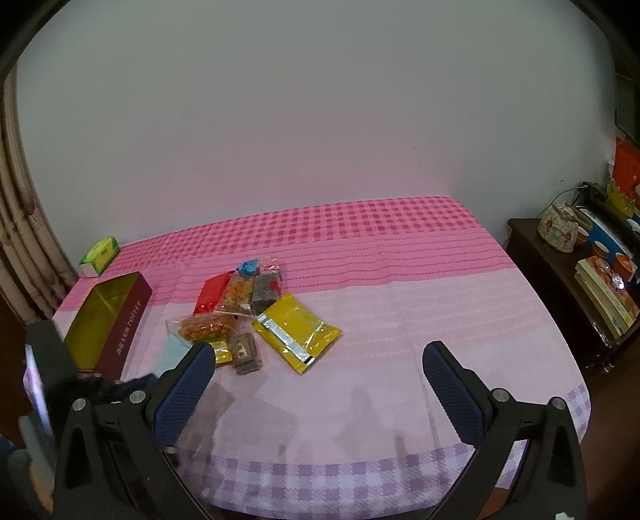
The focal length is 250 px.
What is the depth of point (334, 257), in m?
0.422
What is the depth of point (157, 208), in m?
0.577
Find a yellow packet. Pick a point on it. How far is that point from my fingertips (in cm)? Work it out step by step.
Where the fingertips would meet: at (321, 339), depth: about 12.9 cm
Yellow packet: at (287, 325), depth: about 30.0 cm
Ahead = object depth - fingertip depth = 30.0 - 12.9 = 17.1 cm
Right of the fingertips: about -4.0 cm
Down from the fingertips: about 3.1 cm
Distance = sqrt(ahead^2 + right^2 + down^2) = sqrt(17.1^2 + (-4.0)^2 + 3.1^2) = 17.8 cm
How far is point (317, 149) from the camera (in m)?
0.502
